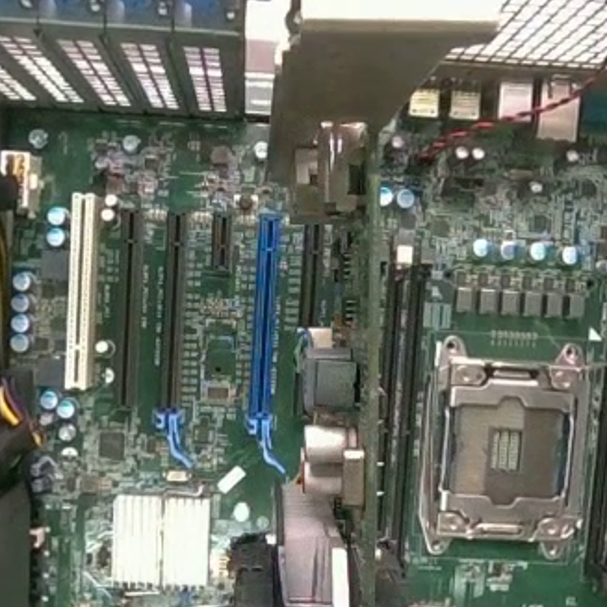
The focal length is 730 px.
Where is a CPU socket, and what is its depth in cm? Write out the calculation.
Location: (503, 422)
Edge pixels: (497, 539), (508, 362)
Apparent size = √((508 − 497)² + (539 − 362)²) = 177 px
True size ≈ 8.3 cm
Distance = focal length × true size / apparent size = 730 × 8.3 / 177 = 34.2 cm
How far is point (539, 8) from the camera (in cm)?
23.7
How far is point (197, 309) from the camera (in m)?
0.33
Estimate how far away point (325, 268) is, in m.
0.33
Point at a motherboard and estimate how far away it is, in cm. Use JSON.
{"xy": [190, 335], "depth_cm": 33.4}
